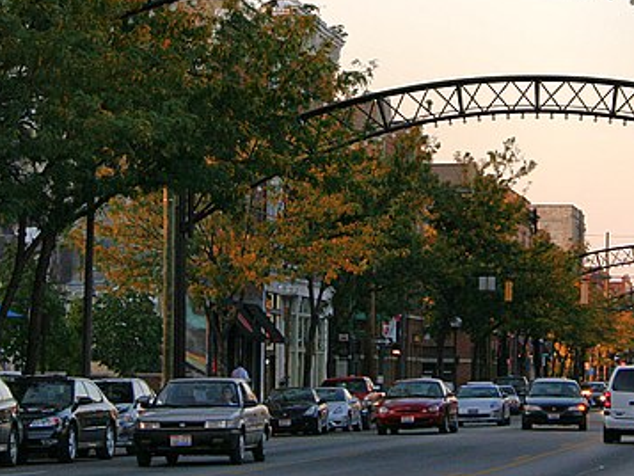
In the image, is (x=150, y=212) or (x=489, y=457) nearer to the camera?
(x=489, y=457)

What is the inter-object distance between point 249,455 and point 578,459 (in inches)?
257

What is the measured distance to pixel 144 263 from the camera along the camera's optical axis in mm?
66274

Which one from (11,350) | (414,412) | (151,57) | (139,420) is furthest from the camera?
(11,350)

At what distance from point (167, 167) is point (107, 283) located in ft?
94.2

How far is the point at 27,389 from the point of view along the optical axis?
40.2 meters

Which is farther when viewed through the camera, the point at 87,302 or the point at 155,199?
the point at 155,199

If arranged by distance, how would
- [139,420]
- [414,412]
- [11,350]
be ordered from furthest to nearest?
[11,350]
[414,412]
[139,420]

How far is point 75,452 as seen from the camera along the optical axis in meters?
40.8

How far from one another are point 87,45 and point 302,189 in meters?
27.9

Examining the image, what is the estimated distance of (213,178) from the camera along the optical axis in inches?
1808

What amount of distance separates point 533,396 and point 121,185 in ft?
67.3

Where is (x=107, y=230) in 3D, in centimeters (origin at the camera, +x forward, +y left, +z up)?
(6583, 666, 26)

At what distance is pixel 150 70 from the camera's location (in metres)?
43.2

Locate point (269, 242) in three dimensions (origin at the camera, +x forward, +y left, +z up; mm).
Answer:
(63530, 1476, -135)

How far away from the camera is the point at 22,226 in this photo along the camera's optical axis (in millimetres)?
46397

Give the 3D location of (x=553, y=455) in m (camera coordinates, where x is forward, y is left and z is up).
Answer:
(40.68, -4.70, -4.34)

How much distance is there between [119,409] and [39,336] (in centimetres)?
299

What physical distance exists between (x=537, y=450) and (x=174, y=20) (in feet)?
40.3

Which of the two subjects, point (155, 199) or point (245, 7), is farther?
point (155, 199)

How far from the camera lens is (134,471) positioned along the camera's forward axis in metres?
34.6

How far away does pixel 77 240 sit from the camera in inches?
2428

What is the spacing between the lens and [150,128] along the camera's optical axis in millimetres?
39381
